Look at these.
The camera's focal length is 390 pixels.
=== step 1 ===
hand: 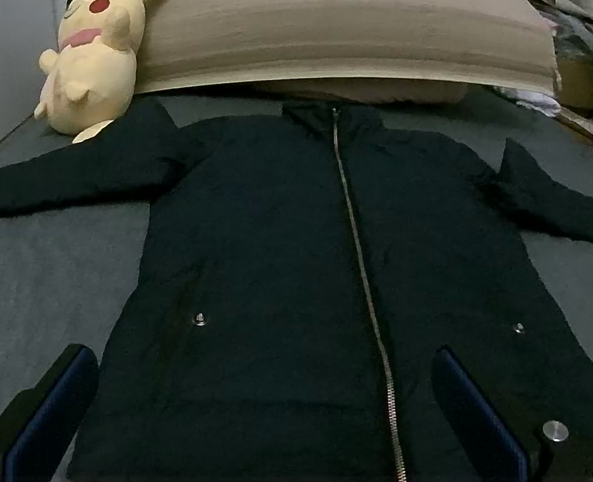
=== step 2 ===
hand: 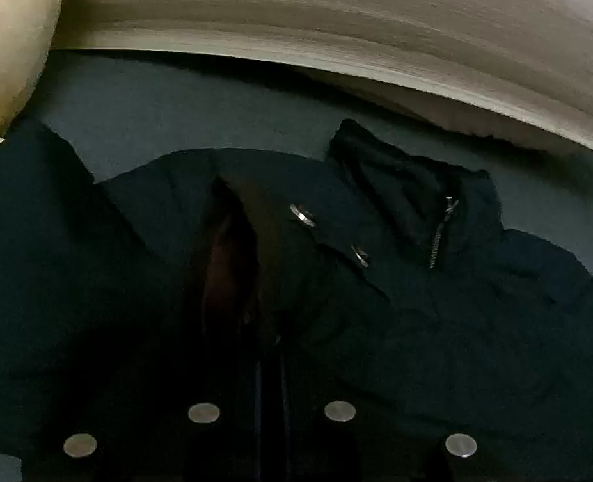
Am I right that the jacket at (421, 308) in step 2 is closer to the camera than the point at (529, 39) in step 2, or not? yes
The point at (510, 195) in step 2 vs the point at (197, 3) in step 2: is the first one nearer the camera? no
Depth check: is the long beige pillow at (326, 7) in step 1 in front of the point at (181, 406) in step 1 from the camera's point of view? no
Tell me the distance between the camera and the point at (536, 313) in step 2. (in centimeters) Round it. ~31 cm
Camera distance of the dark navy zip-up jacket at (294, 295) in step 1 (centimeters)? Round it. ~36 cm
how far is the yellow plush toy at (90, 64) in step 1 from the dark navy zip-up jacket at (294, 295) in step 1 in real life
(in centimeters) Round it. ~53 cm
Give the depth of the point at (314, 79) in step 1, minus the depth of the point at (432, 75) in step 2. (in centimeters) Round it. 38 cm
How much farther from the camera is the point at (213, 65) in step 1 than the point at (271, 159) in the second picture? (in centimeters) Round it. 43 cm
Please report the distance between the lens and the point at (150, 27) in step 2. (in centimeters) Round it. ~40 cm
